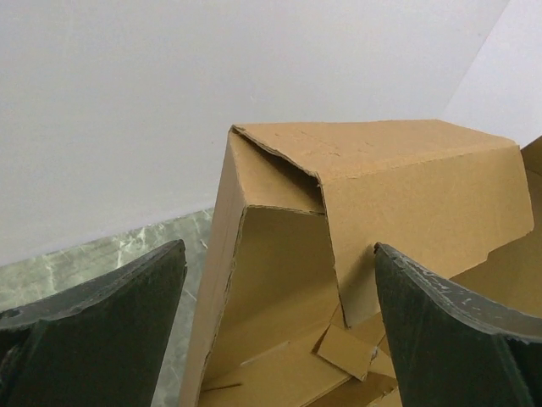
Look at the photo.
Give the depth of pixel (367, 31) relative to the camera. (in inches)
Its depth is about 19.8 in.
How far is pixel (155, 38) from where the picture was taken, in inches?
13.3 in.
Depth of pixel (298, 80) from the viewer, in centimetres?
About 48.3 cm from the camera.
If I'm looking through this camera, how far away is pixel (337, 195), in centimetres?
14.1 cm.
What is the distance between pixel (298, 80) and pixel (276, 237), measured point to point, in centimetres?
Looks like 30.7 cm.
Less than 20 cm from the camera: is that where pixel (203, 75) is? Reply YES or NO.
NO
